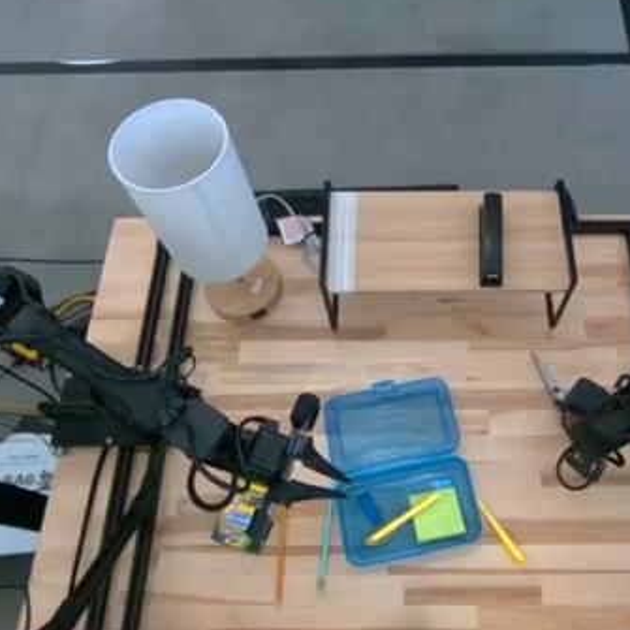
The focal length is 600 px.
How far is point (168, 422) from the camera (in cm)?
66.0
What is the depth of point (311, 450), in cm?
74.0
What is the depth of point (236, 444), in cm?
72.6
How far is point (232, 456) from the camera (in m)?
0.720
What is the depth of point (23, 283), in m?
0.707
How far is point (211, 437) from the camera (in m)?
0.656
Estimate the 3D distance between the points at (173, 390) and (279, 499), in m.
0.189
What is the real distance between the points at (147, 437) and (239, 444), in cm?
11.0
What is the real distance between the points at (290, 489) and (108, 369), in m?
0.262
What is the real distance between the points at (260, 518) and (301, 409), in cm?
13.7
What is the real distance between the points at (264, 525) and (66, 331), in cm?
32.2
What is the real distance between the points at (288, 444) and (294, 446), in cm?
0.8
